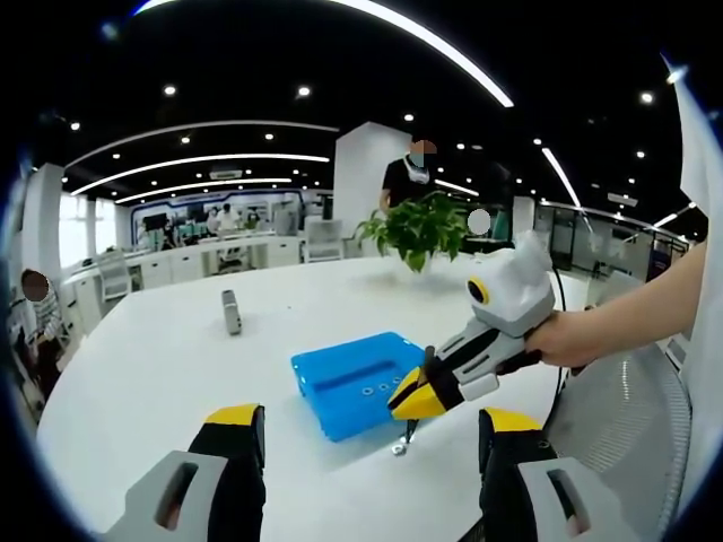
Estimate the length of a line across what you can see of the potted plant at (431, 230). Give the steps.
Real size ≈ 32.4 cm
Opposite edges: (377, 247), (465, 220)
Apparent size = sqrt((465 - 377)^2 + (247 - 220)^2) = 92 px
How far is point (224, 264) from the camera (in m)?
3.720
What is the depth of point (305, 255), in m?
2.827
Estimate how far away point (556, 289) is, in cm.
88.8
